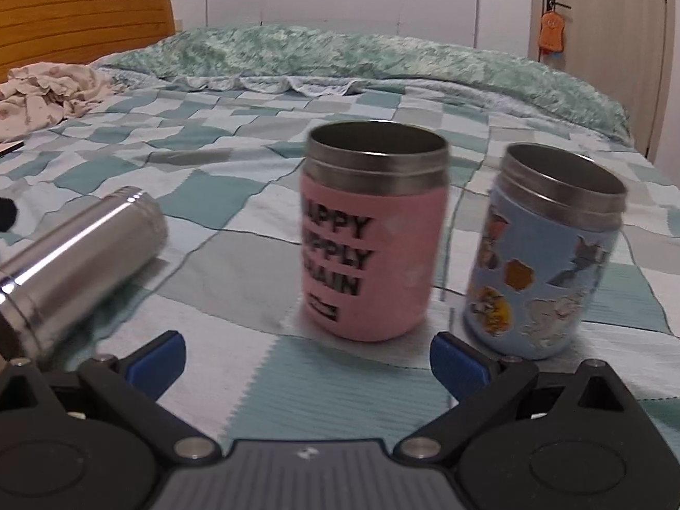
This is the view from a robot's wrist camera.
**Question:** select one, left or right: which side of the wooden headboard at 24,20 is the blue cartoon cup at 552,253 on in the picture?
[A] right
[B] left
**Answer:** A

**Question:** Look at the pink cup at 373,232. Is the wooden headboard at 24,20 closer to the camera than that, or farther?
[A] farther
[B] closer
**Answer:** A

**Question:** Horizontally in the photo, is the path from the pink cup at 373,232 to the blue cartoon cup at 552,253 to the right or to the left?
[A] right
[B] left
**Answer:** A

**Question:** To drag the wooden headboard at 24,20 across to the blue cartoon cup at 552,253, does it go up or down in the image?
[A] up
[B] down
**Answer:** B

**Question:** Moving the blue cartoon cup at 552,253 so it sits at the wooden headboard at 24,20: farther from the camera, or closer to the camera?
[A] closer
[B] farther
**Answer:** B

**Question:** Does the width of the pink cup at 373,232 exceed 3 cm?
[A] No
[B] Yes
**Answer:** B

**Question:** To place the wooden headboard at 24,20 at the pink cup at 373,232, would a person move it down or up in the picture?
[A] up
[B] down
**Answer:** B

